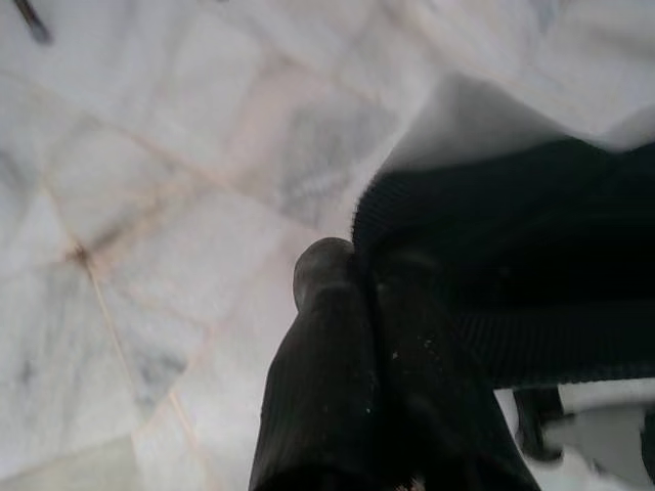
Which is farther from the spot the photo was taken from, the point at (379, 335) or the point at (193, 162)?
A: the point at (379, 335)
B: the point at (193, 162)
B
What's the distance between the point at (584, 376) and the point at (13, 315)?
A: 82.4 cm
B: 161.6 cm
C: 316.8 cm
A
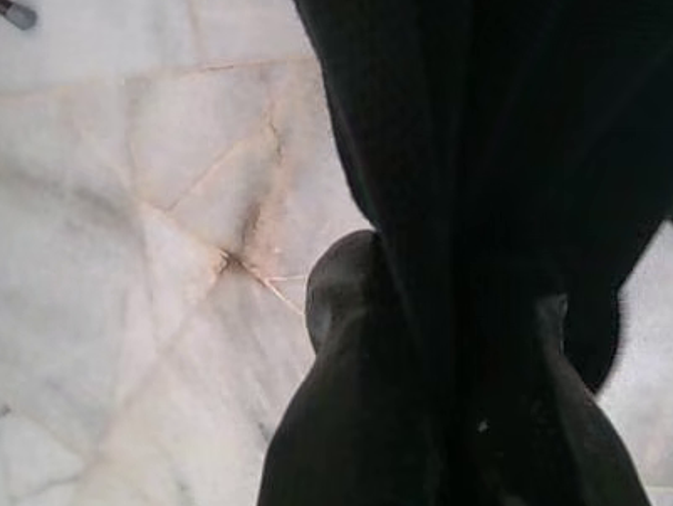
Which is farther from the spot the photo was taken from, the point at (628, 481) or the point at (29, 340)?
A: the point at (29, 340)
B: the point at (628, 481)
A
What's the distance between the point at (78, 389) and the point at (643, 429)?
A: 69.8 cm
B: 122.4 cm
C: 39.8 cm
A
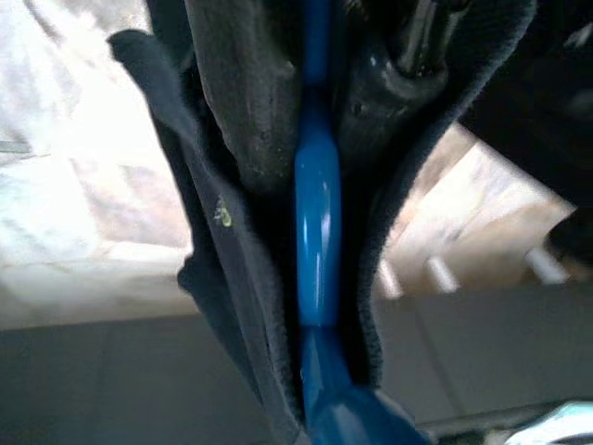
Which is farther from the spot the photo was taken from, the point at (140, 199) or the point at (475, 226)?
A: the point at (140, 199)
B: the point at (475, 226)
B
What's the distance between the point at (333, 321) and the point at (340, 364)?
0.8 cm.
